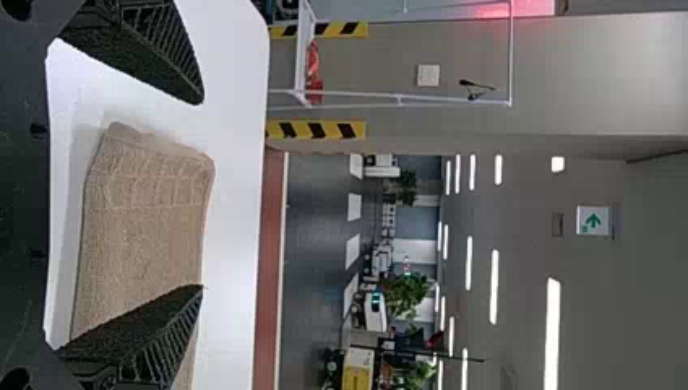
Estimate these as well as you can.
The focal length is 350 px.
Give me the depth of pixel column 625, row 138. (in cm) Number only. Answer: 194
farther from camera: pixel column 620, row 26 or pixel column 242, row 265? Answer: pixel column 620, row 26
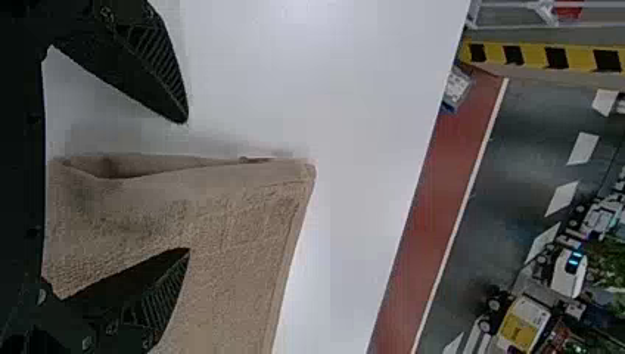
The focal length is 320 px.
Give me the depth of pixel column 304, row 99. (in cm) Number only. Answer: 23
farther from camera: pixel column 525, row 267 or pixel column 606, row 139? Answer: pixel column 606, row 139
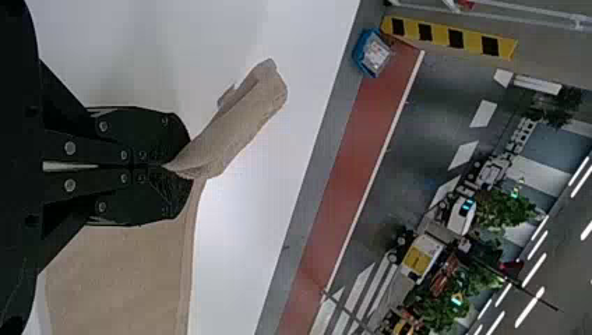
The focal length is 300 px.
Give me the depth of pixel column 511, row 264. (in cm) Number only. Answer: 548
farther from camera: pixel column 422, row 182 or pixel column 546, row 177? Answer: pixel column 546, row 177
